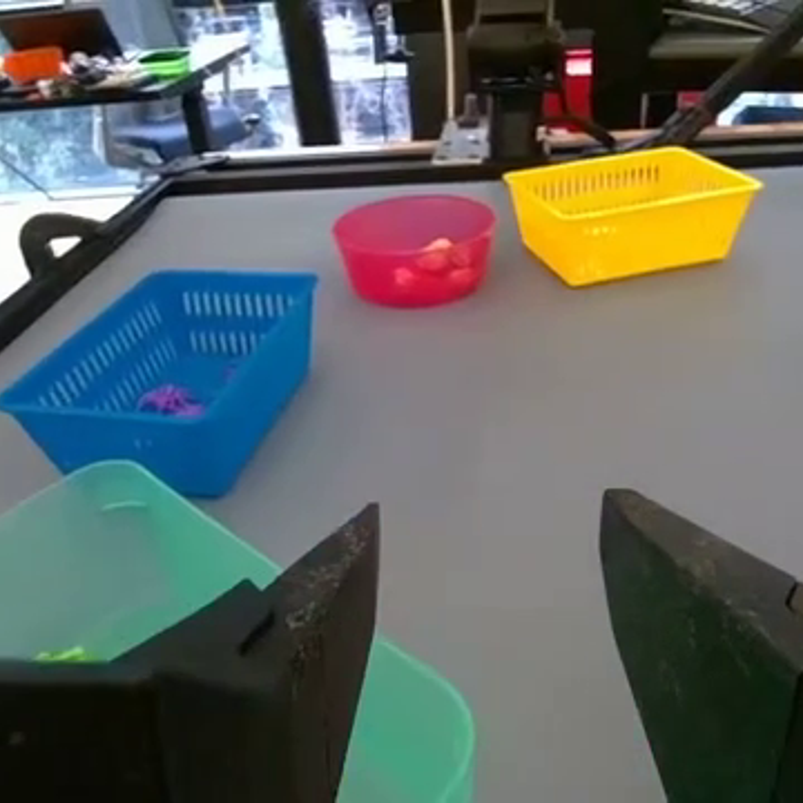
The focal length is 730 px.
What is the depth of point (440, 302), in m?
0.50
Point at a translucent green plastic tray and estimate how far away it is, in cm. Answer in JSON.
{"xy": [105, 558], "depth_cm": 28.3}
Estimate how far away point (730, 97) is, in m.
0.65
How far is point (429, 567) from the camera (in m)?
0.30
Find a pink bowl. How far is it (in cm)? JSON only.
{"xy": [378, 230], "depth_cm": 56.2}
